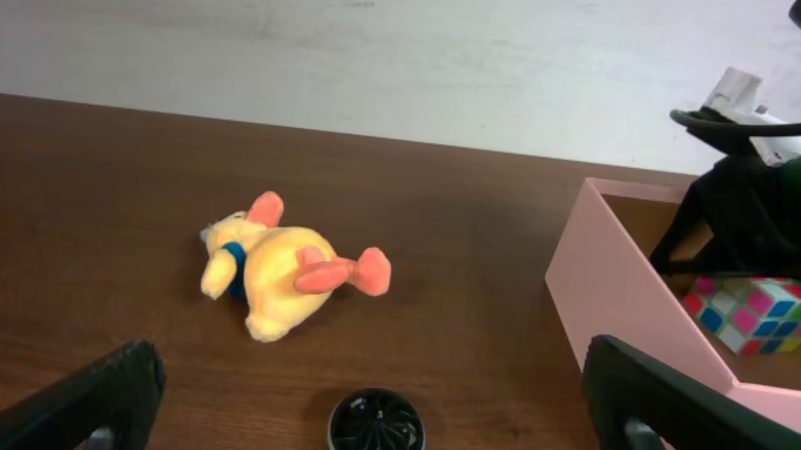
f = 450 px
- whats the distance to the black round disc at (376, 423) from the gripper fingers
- 16.7 centimeters
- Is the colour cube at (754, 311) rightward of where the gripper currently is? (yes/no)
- yes
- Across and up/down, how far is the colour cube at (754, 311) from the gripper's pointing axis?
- right 28.2 centimeters, down 14.3 centimeters
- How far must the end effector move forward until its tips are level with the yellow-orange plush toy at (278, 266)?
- 17.5 centimeters
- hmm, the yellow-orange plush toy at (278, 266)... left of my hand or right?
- left
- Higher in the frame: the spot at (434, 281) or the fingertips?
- the spot at (434, 281)
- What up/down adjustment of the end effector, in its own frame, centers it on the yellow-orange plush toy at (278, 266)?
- down 9.5 centimeters
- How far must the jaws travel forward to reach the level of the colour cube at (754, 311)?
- 18.7 centimeters
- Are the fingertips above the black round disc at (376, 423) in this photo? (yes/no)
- yes
